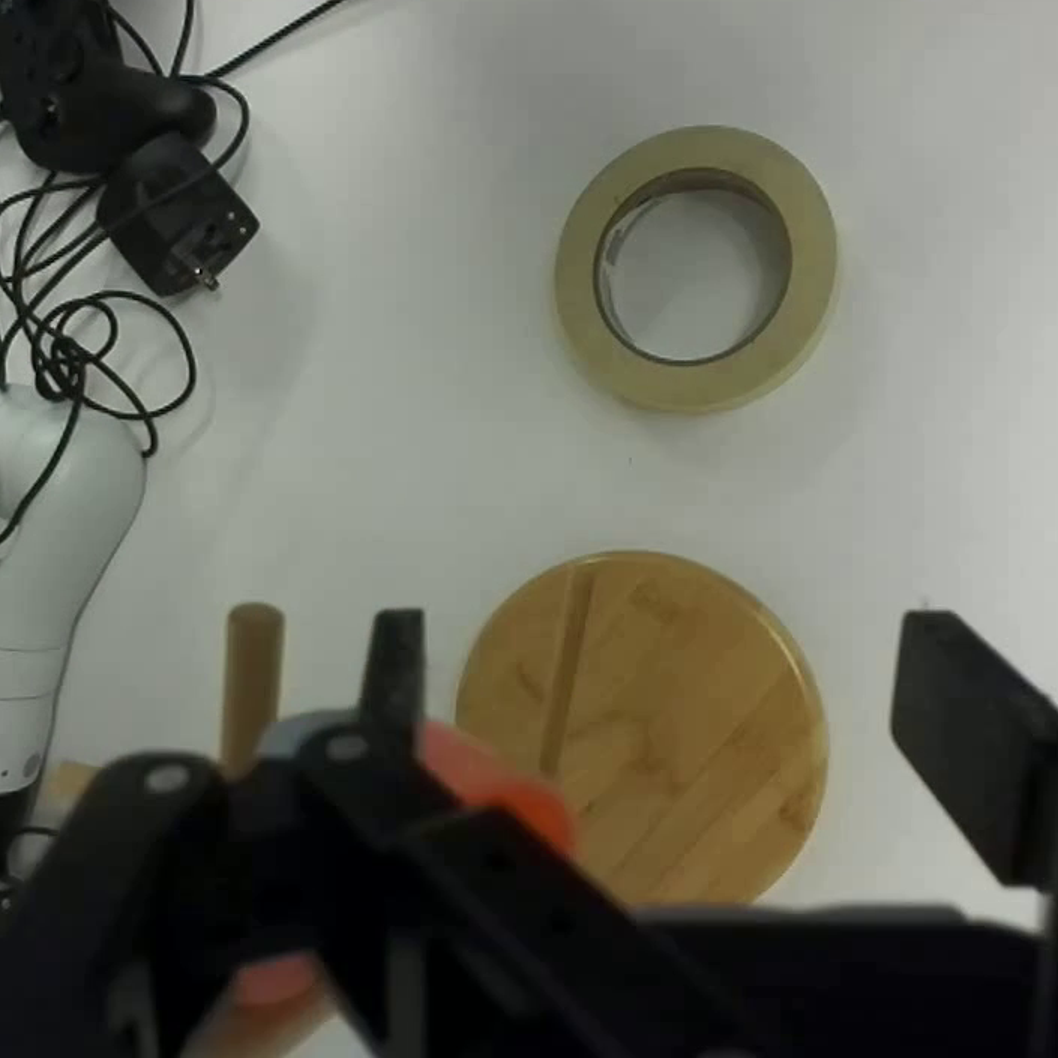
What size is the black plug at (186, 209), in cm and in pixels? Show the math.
Physical span ~ 6.1 cm
Opposite edges: (126, 260), (224, 178)
Span in the image = sqrt((224 - 126)**2 + (260 - 178)**2) = 128 px
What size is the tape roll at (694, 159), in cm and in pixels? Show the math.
Physical span ~ 11.6 cm
Opposite edges: (695, 126), (695, 411)
Span in the image = 411 - 126 = 285 px
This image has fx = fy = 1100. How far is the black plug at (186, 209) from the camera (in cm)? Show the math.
Distance = focal length * physical span / span in the image = 1100 * 6.1 / 128 = 52.4 cm
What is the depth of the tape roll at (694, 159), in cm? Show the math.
Distance = focal length * physical span / span in the image = 1100 * 11.6 / 285 = 44.8 cm
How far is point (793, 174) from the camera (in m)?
0.43
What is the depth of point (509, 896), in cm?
9.0
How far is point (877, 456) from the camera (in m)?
0.44
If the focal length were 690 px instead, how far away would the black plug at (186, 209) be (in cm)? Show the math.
Distance = focal length * physical span / span in the image = 690 * 6.1 / 128 = 32.9 cm
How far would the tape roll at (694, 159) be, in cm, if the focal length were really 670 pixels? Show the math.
Distance = focal length * physical span / span in the image = 670 * 11.6 / 285 = 27.3 cm
